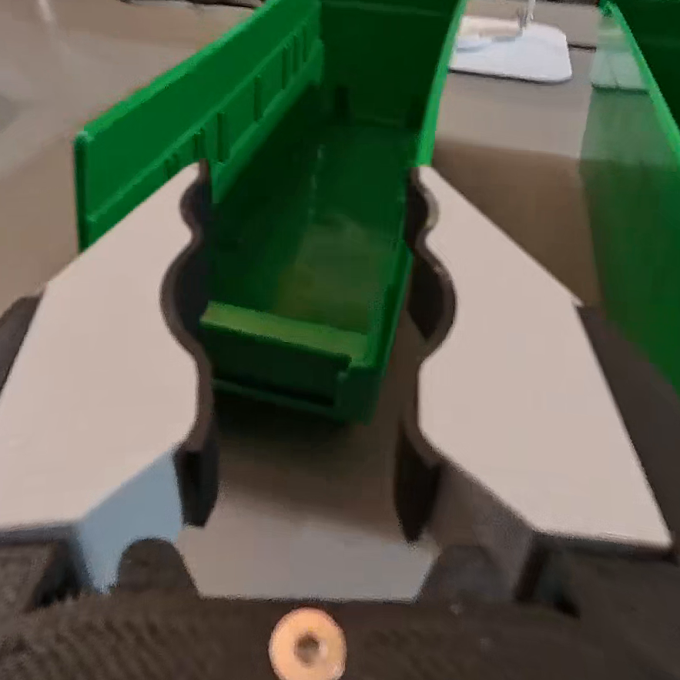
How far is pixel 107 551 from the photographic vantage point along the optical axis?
0.226 ft

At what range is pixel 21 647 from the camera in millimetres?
55

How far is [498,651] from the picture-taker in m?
0.056

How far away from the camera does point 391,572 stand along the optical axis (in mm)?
201

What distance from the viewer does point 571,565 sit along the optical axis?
67 mm

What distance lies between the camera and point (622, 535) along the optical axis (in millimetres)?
69

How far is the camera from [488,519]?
72 millimetres

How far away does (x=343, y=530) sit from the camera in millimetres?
208

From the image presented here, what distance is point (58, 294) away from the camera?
91mm
